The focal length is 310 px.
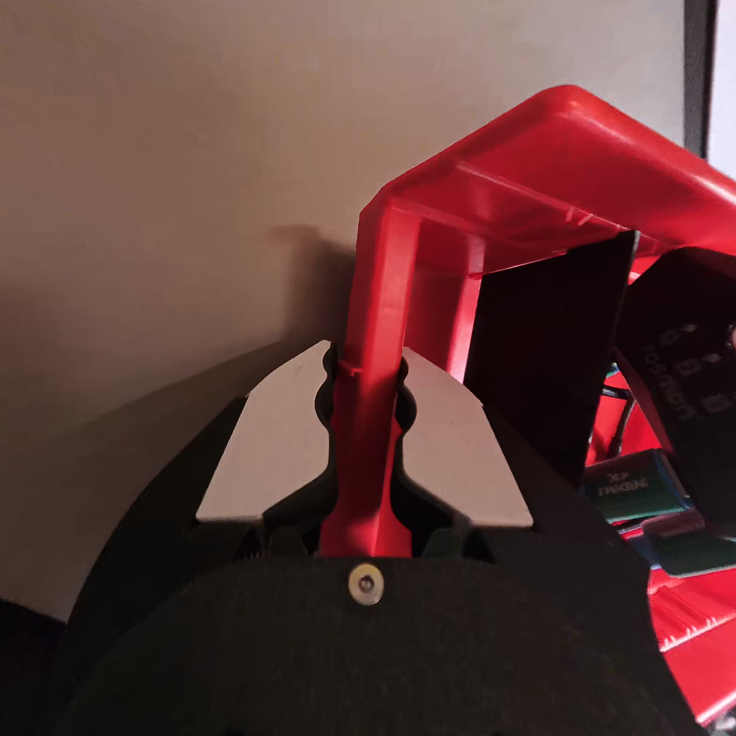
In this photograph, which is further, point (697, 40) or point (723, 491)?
point (697, 40)

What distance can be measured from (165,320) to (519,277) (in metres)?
0.16

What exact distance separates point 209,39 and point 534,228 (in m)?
0.14

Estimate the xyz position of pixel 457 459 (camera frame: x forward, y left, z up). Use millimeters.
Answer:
(76, -22, -22)

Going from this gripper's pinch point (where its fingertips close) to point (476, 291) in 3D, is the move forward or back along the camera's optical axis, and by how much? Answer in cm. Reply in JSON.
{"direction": "forward", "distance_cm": 2.4}

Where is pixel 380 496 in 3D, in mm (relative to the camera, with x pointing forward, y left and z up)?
(123, -5, -51)

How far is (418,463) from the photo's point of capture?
75 millimetres

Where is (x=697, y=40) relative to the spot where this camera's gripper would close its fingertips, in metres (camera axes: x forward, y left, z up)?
(0.068, -0.227, 0.217)

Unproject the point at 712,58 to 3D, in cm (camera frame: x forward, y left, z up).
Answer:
(21.6, -24.2, 21.7)

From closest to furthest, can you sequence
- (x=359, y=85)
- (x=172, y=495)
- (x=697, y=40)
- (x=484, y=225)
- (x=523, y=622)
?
(x=523, y=622)
(x=172, y=495)
(x=484, y=225)
(x=359, y=85)
(x=697, y=40)

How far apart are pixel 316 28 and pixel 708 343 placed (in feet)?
0.63

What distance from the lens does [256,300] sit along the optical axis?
14.2 centimetres

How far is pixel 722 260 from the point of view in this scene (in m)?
0.10

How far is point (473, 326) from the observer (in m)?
0.17

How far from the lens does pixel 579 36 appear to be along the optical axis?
7.02 inches

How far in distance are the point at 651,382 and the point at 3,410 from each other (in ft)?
0.79

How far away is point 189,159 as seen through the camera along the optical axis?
0.406 feet

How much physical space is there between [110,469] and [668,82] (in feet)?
1.31

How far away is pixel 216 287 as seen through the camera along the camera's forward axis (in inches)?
5.31

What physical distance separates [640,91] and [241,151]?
0.849 ft

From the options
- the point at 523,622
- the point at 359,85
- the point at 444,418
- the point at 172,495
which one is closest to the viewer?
the point at 523,622

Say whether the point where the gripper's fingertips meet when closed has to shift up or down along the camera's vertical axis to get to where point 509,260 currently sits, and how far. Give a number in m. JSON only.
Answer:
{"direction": "up", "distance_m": 0.040}

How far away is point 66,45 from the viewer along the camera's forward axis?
10.6 centimetres

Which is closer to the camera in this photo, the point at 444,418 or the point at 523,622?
the point at 523,622

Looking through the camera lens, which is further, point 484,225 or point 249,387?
point 249,387

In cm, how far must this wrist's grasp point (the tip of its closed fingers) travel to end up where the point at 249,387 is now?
5.8

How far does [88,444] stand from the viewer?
0.13 m
